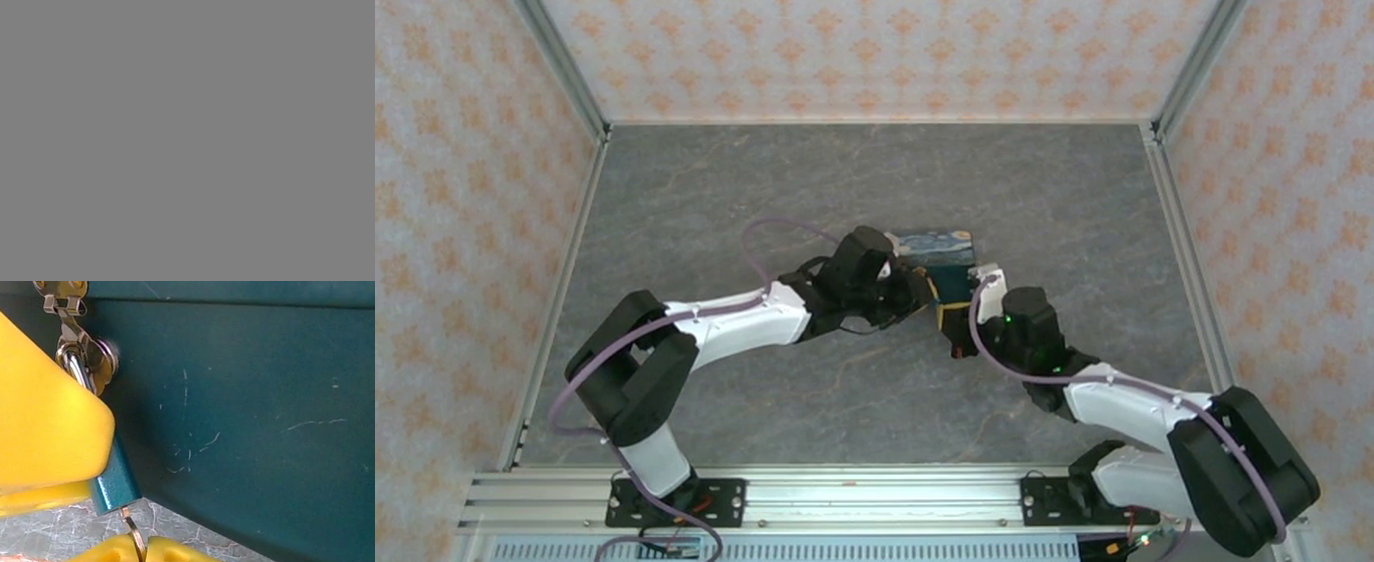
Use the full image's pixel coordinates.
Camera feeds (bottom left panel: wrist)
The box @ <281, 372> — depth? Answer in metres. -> 0.07 m.
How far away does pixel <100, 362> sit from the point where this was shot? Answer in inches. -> 4 in.
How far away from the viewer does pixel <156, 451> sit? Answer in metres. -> 0.10 m.
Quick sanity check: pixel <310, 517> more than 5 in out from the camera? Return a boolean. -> False
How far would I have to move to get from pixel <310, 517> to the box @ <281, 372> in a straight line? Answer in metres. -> 0.03 m.
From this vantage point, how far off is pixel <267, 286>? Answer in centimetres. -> 6 cm.
